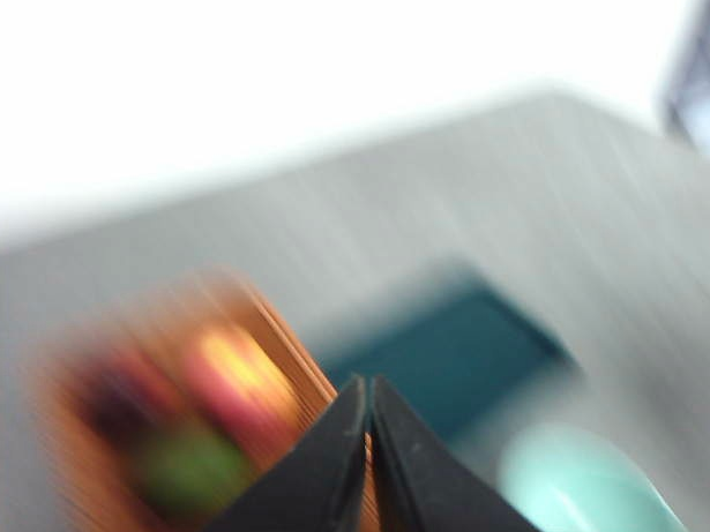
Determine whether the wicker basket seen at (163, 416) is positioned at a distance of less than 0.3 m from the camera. Nope.
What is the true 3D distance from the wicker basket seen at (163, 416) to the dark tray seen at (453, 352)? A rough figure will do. 0.28 m.
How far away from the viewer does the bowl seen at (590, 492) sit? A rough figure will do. 0.42 m.
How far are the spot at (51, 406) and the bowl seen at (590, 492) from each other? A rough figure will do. 0.42 m.
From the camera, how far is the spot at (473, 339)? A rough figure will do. 0.55 m.
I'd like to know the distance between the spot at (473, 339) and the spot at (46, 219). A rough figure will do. 0.53 m.
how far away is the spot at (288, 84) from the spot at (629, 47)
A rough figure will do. 0.77 m.
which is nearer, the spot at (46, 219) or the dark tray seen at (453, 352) The dark tray seen at (453, 352).
